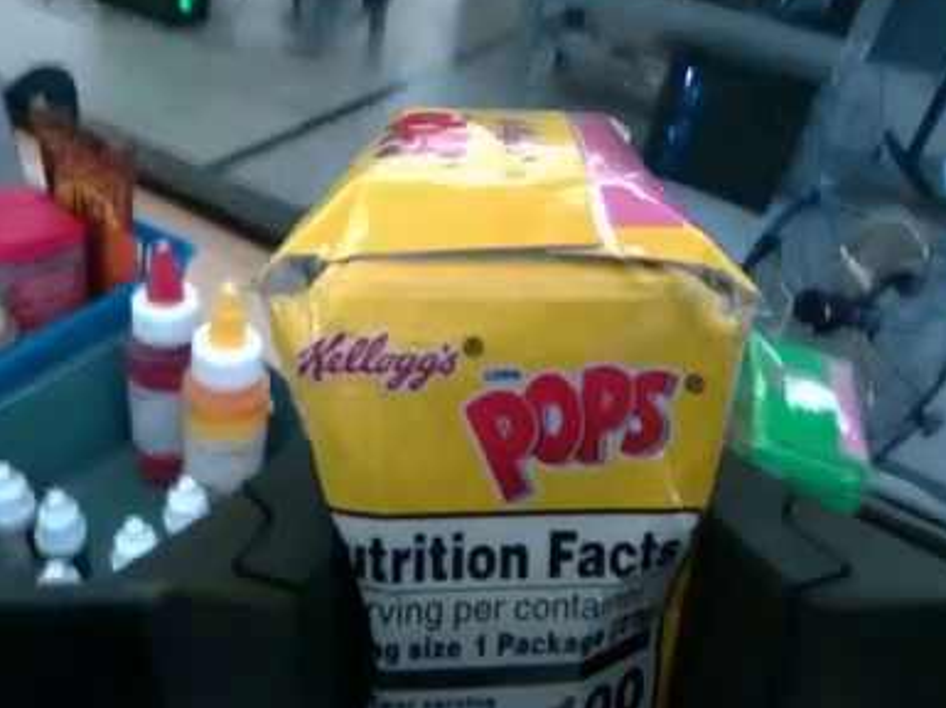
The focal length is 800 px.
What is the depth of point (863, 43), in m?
2.61
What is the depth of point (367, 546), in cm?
7.0
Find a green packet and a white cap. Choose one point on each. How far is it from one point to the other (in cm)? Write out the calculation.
Green packet: pixel (797, 428), depth ~ 27.4 cm
White cap: pixel (60, 522), depth ~ 29.8 cm
Gap across the image ~ 26.8 cm
Depth gap = 29.8 - 27.4 = 2.4 cm
Distance = sqrt(gap across the image**2 + depth gap**2) = sqrt(26.8**2 + 2.4**2) = 26.9 cm
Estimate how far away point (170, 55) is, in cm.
319.8
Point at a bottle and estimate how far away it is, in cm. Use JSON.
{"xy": [168, 315], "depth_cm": 32.3}
